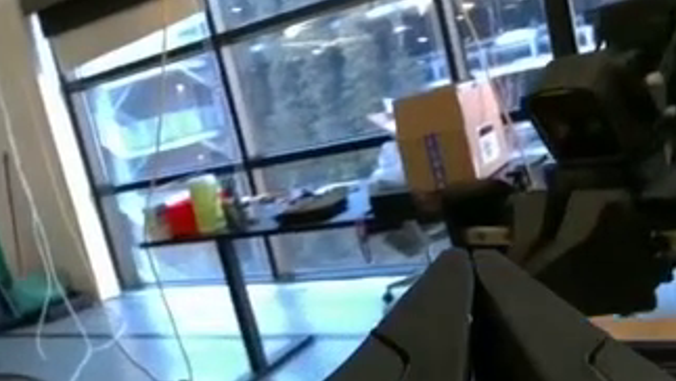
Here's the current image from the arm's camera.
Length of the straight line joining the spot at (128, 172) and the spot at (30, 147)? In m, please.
Approx. 0.64 m
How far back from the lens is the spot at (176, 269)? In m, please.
Approx. 4.75 m
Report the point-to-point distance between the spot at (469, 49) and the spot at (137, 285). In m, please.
Approx. 3.01 m
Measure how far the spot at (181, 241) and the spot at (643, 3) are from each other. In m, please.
Approx. 2.64 m
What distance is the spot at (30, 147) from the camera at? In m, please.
Approx. 4.70 m
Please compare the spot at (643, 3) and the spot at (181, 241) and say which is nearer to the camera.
The spot at (643, 3)
